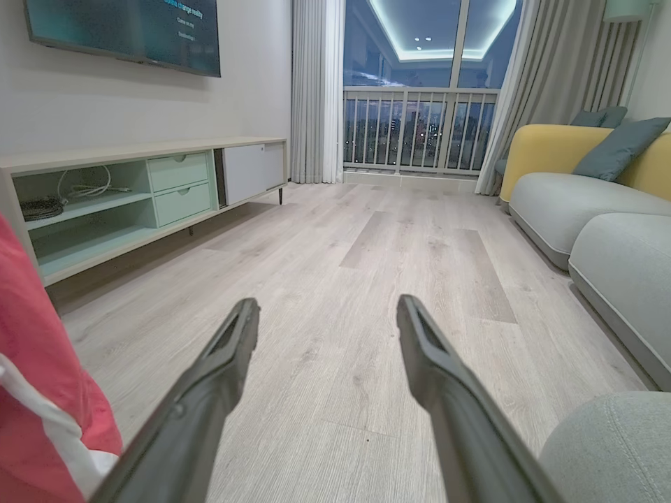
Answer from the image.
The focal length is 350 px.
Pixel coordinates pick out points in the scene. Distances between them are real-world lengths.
Query: Please give distance of the spot at [502, 194] from the spot at [623, 397]. Tell me briefly.
Result: That's roughly 2.83 m.
Query: Estimate the distance between the camera and the spot at [502, 194]. Tell me briefly.
Result: That's 2.97 m.
Query: How far would I have to move to get from the spot at [314, 486] to the spot at [372, 304] in a straight line? Tell me briefly.
Result: Around 0.78 m.
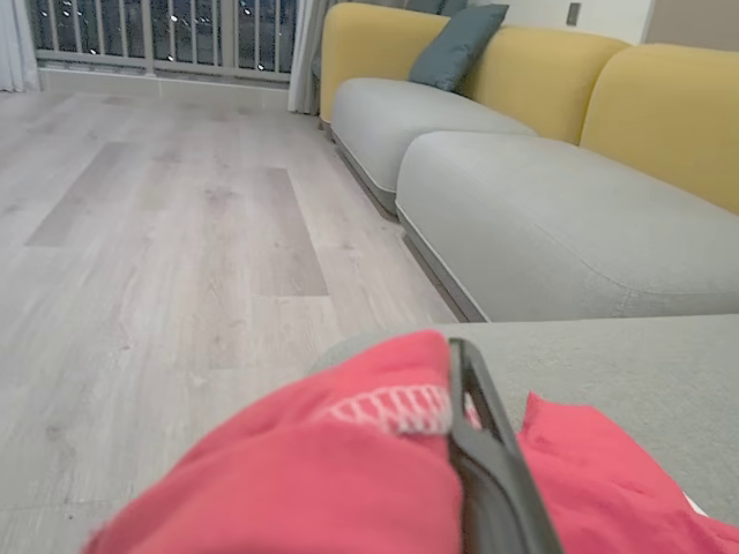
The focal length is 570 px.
Query: Please give distance of the spot at [288, 136] from the spot at [331, 200]. Tell me briefly.
Result: That's roughly 1.11 m.
Query: Estimate the distance between the camera and the spot at [288, 136]. Tell me briefly.
Result: That's 3.19 m.
Query: How far would I have to move to get from the spot at [552, 83] to the spot at [597, 305] in a straight line? Tell me briefly.
Result: Around 1.45 m.
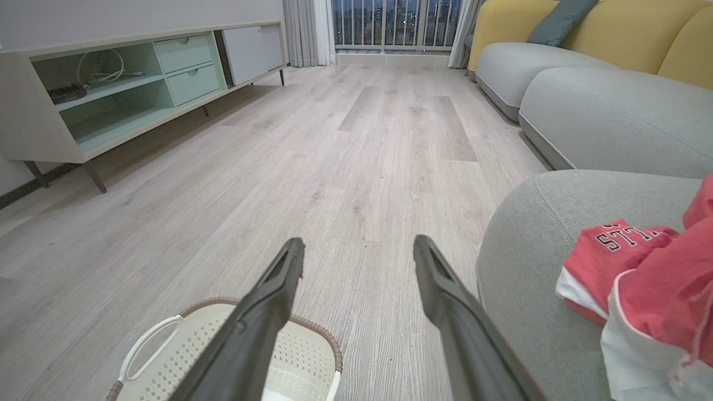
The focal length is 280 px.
Query: Please give distance of the spot at [660, 350] from the spot at [414, 44]. Tell me briefly.
Result: That's roughly 4.24 m.
Query: Estimate the distance between the camera and the spot at [414, 44]. Tell me briefly.
Result: That's 3.74 m.
Query: How far would I have to move to get from the spot at [303, 148] to the spot at [580, 98] in a straight line? Tell me briefly.
Result: Around 1.20 m.
